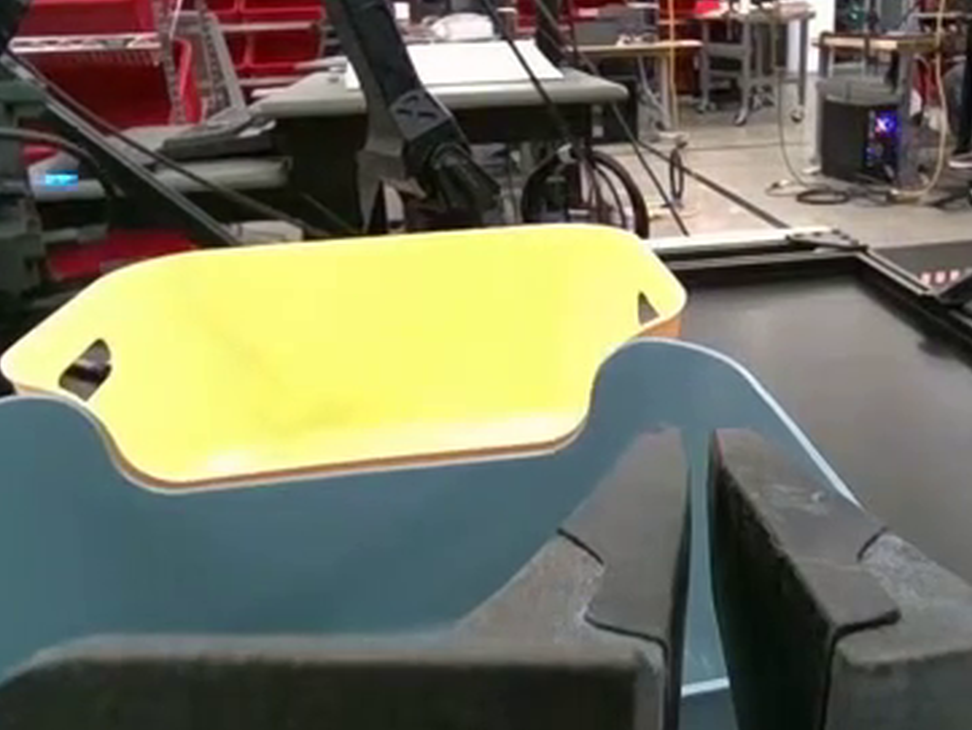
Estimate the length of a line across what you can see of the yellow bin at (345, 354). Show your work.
True size ~ 25.7 cm
Edges: (17, 387), (676, 318)
Apparent size = sqrt((676 - 17)**2 + (387 - 318)**2) = 663 px
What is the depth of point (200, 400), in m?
0.501
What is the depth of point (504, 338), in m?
0.542
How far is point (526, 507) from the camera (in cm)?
35.6
